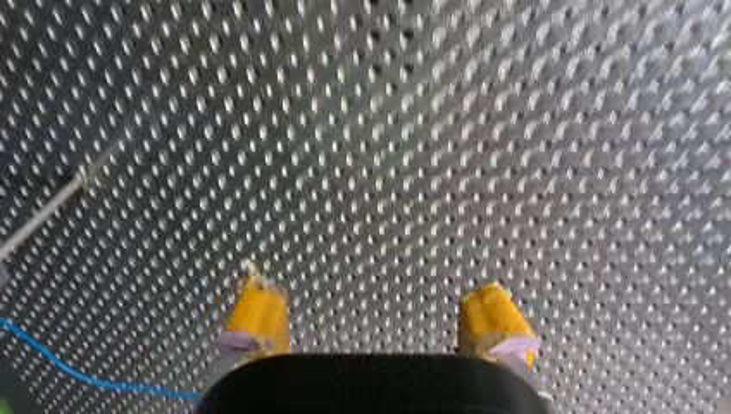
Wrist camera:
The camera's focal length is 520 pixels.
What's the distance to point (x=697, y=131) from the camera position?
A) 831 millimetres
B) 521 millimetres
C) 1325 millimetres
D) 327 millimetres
D) 327 millimetres
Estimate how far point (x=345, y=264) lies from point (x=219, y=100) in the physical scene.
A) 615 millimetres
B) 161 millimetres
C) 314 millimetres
B) 161 millimetres
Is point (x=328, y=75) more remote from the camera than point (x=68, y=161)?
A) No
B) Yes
A) No
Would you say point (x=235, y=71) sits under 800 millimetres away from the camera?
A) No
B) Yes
B) Yes
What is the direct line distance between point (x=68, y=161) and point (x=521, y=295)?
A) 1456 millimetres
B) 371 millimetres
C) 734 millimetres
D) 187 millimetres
B) 371 millimetres
